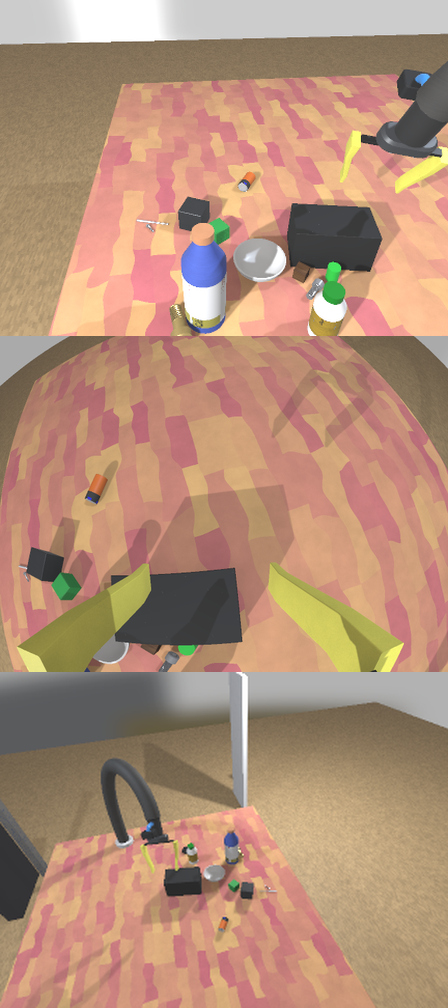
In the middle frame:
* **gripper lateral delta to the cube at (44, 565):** Left: 28.0 cm.
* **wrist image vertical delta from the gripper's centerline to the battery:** Up: 6.8 cm.
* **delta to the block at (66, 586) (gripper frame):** Left: 23.4 cm, down: 8.9 cm, forward: 12.2 cm.
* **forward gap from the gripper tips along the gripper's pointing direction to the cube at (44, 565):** 12.7 cm.
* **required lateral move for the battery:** Left.
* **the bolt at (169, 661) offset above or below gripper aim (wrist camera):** Down: 17.2 cm.
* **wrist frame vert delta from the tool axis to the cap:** Down: 14.2 cm.
